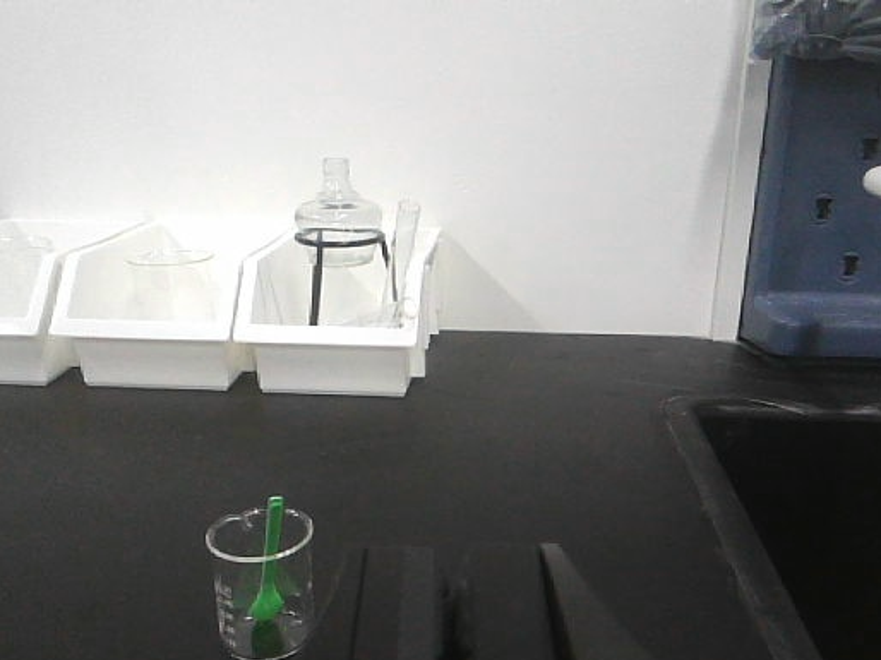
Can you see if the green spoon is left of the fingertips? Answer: Yep.
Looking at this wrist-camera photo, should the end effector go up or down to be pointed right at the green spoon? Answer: down
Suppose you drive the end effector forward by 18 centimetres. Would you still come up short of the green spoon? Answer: Yep.
